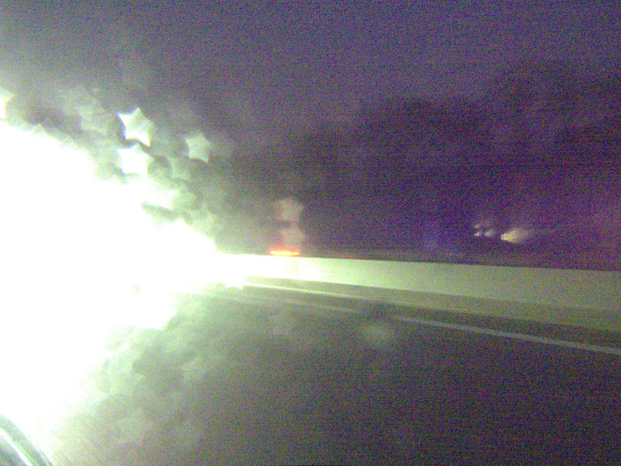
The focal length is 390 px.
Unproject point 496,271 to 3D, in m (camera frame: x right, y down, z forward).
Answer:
(3.42, 0.68, 7.07)

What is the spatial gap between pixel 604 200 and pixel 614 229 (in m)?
4.84

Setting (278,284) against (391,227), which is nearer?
(278,284)

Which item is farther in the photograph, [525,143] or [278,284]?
[525,143]

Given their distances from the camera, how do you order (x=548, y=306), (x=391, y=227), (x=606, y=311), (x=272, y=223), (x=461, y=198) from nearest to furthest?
(x=606, y=311)
(x=548, y=306)
(x=461, y=198)
(x=391, y=227)
(x=272, y=223)

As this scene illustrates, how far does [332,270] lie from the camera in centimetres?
973

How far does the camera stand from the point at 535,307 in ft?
21.5

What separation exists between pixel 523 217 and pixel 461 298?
93.9 feet

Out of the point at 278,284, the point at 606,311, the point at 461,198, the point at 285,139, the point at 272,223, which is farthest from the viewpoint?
the point at 272,223

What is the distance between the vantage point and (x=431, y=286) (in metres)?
7.91

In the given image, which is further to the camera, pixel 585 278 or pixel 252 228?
pixel 252 228

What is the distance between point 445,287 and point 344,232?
119 ft

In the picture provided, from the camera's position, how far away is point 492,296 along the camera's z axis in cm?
708

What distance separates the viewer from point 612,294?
5927 millimetres

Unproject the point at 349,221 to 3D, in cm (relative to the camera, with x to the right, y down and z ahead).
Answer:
(503, -140, 4996)

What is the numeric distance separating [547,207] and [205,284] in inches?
1130

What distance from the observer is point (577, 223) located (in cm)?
2866

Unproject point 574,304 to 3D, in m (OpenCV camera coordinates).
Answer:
(4.27, 1.12, 6.22)

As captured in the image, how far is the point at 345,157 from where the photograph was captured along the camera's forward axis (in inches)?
2063

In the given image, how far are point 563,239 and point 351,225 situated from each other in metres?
21.0

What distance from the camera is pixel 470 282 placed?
7.39 m

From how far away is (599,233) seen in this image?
27794 millimetres

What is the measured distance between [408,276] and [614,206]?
3056 centimetres
